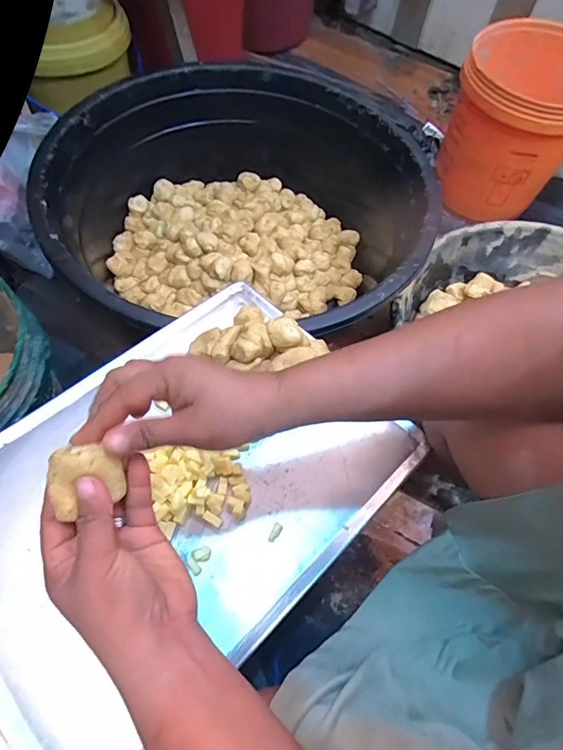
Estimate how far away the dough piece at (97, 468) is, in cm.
27.6
